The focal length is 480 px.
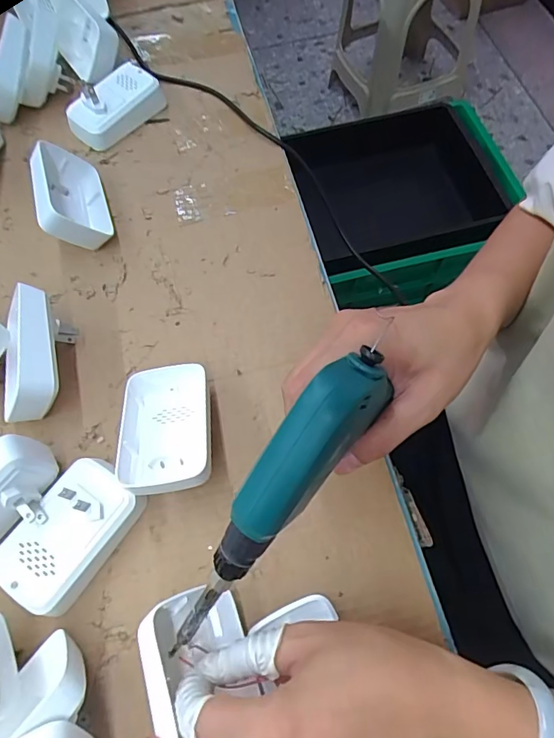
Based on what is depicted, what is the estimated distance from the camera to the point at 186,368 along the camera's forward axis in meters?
0.348

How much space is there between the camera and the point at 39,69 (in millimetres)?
460

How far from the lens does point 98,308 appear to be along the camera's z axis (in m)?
0.398

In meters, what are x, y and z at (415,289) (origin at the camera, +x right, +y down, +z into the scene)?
(0.290, -0.166, 0.993)

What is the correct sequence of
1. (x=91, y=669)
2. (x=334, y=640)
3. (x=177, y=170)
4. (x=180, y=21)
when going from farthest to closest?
(x=180, y=21) → (x=177, y=170) → (x=91, y=669) → (x=334, y=640)

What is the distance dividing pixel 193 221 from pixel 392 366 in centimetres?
25.3

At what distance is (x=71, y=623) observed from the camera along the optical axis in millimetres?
303

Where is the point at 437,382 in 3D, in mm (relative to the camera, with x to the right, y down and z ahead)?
(88, 7, 261)

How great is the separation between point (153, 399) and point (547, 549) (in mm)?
274

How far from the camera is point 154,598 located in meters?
0.307

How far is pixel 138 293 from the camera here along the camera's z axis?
15.68 inches

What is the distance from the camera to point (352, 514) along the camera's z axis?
1.042 feet

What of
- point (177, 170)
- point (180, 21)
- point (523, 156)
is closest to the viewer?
point (177, 170)

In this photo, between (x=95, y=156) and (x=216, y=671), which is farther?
(x=95, y=156)

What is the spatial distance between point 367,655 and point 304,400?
0.128 metres

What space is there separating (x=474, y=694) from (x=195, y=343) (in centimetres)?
28.0

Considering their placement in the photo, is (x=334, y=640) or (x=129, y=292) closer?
(x=334, y=640)

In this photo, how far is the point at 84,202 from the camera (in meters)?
0.435

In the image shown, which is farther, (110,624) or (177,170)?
(177,170)

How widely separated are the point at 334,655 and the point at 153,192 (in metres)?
0.399

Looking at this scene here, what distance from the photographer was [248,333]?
378 mm

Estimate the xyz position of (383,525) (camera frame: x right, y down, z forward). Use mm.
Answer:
(71, 104, 316)

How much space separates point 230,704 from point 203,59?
57.2 cm
